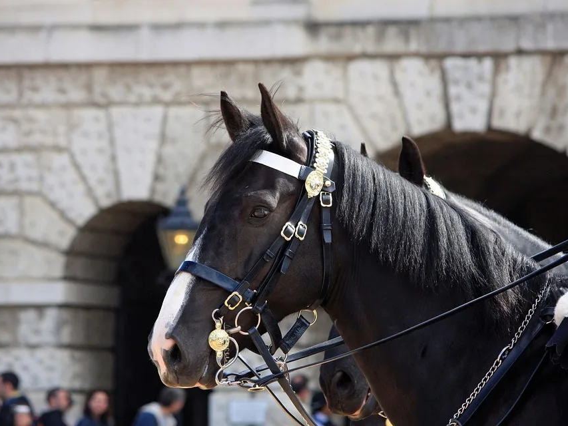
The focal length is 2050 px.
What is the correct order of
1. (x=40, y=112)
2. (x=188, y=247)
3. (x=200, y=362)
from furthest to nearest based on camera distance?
1. (x=40, y=112)
2. (x=188, y=247)
3. (x=200, y=362)

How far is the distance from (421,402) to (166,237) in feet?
36.3

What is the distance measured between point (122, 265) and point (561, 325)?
655 inches

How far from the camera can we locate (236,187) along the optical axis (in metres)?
7.11

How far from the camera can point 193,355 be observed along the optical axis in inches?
266

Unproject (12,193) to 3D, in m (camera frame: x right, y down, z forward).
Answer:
(-2.72, -0.20, 20.56)

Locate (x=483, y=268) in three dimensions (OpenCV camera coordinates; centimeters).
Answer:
(68, 19, 705)

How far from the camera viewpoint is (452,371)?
6970mm

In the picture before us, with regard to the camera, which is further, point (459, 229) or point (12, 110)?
point (12, 110)

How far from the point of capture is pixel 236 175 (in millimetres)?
7175

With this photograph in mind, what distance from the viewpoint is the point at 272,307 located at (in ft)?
23.1

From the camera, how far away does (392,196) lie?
7130mm

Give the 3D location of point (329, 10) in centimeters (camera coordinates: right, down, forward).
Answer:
(45, -196, 1994)

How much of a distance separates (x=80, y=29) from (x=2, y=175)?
1.67 metres

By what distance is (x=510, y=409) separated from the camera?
666 centimetres

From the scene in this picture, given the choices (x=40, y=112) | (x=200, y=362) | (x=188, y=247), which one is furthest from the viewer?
(x=40, y=112)

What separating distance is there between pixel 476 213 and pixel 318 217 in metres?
0.83

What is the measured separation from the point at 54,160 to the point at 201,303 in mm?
13896

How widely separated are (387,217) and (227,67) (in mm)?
13258

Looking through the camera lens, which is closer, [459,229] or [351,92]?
[459,229]

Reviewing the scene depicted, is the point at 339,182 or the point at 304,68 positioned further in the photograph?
the point at 304,68

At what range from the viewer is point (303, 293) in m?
7.04

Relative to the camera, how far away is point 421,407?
6.96m
